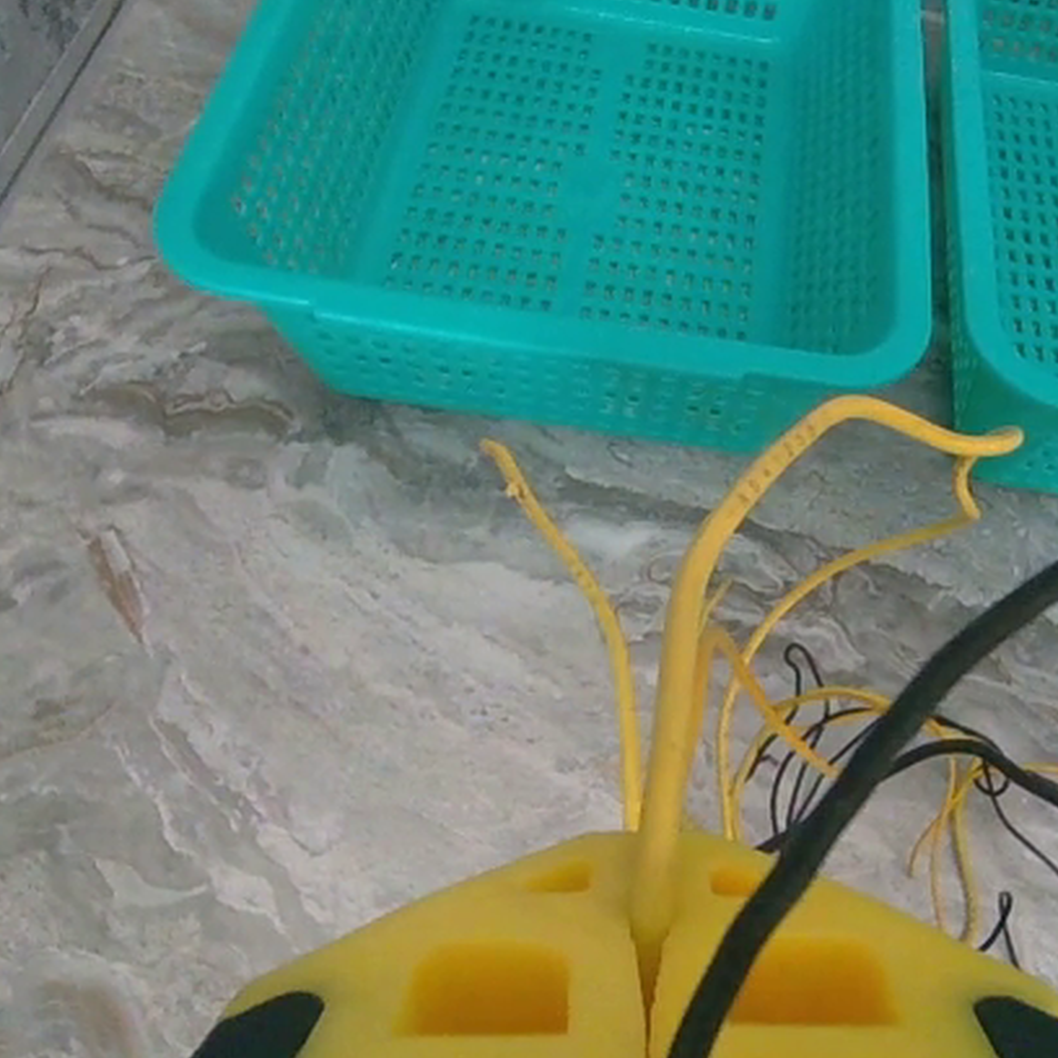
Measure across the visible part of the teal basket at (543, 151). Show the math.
Real size: about 26.8 cm
Opposite edges: (177, 167), (924, 167)
Apparent size = 924 - 177 = 747 px
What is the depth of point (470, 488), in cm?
41.5
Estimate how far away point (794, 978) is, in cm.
7.2
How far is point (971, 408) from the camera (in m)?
0.402
